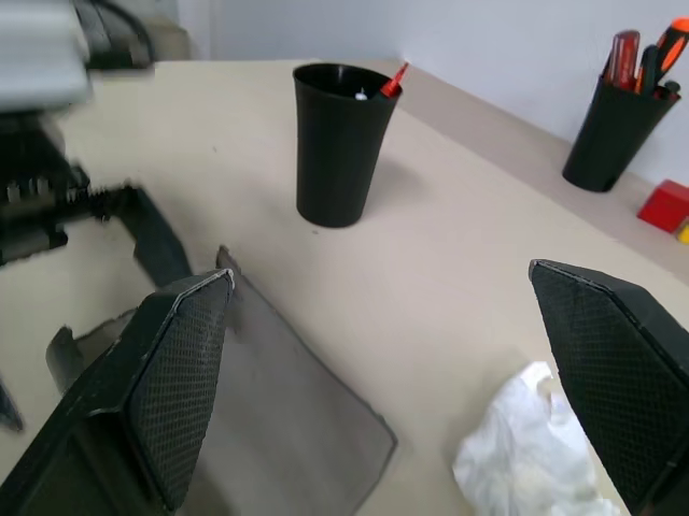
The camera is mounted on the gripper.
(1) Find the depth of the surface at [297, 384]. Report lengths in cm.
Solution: 24.0 cm
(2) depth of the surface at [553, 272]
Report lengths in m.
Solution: 0.092 m
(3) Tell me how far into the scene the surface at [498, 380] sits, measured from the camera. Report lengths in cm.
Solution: 26.6 cm
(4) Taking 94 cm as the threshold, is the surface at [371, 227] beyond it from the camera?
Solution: No
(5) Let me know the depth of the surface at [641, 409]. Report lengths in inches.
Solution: 2.6 in
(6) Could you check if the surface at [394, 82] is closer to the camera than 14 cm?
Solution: No
